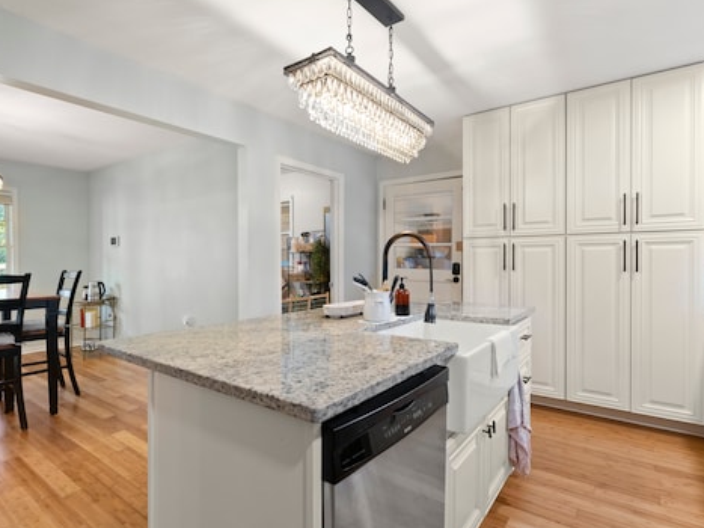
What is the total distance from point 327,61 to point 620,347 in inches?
109

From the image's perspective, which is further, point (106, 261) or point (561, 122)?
point (106, 261)

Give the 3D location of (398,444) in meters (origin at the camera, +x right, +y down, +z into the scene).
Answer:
(0.11, 0.45, 1.06)

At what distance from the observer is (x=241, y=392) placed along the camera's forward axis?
2.92 feet

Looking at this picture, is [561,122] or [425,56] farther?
[561,122]

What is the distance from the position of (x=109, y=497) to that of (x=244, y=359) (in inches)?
56.7

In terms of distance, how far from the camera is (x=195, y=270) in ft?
13.6

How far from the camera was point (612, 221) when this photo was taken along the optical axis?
3102 mm

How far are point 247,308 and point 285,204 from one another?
3058 mm

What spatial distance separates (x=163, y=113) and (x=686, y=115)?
334 centimetres

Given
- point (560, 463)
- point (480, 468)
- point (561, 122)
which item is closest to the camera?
point (480, 468)

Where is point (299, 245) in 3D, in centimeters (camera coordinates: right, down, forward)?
(-76, -26, 565)

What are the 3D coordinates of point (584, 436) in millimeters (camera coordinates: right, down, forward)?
(1478, 1120, 2866)

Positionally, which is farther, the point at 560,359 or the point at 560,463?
the point at 560,359

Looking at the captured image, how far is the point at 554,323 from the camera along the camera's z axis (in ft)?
10.8

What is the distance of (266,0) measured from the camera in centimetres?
193

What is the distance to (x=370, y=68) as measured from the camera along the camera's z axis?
268 centimetres

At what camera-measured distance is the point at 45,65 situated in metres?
1.99

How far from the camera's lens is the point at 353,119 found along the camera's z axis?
1.92 meters

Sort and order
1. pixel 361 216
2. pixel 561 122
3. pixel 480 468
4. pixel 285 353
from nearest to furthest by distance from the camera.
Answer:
pixel 285 353 → pixel 480 468 → pixel 561 122 → pixel 361 216

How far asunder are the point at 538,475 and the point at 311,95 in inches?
88.5

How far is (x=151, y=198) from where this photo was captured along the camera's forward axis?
15.0ft

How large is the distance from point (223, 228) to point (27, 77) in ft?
7.02
